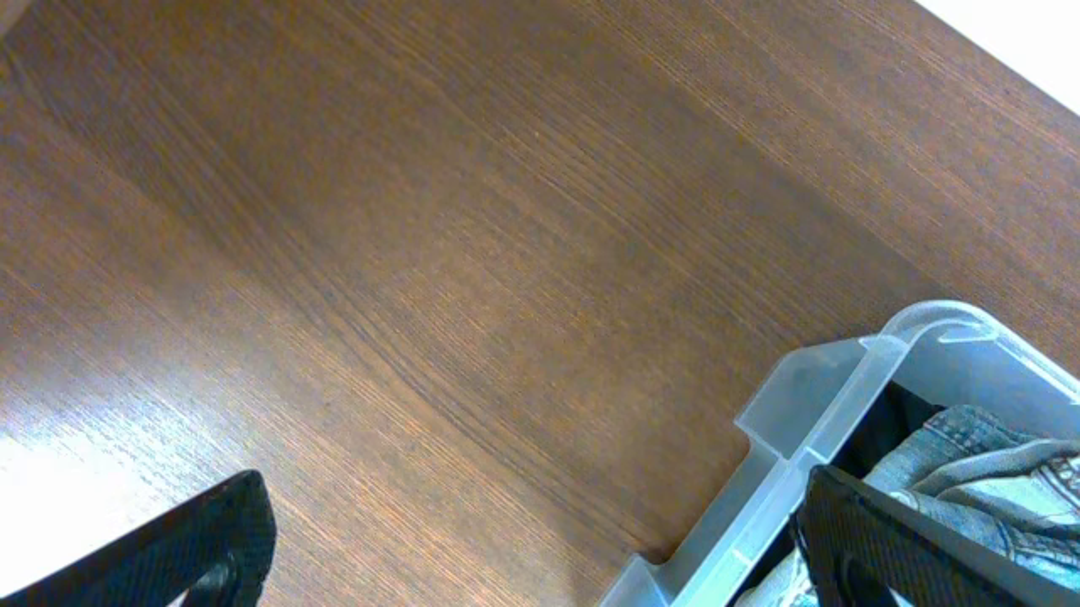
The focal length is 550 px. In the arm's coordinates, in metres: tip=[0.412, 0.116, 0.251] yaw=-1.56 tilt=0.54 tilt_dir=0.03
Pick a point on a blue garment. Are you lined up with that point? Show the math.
Blue garment: pixel (1009, 504)
Spot straight below the gripper: (543, 392)
Error right in the image ~ 0.272 m
Error up in the image ~ -0.060 m
Image right, in the arm's axes = (cos(yaw), sin(yaw)) = (cos(-1.56), sin(-1.56)) = (0.011, -1.000)
Image up, in the arm's axes = (-sin(yaw), cos(yaw)) = (1.000, 0.011)
Move = error right * image right + error up * image up = 0.272 * (0.011, -1.000) + (-0.060) * (1.000, 0.011) = (-0.057, -0.273) m
Goal = tip + move = (0.412, 0.116) + (-0.057, -0.273) = (0.355, -0.157) m
Length of the move = sqrt((-0.057)**2 + (-0.273)**2) = 0.279 m
Lined up (within 0.02 m)? 0.279 >= 0.02, so no
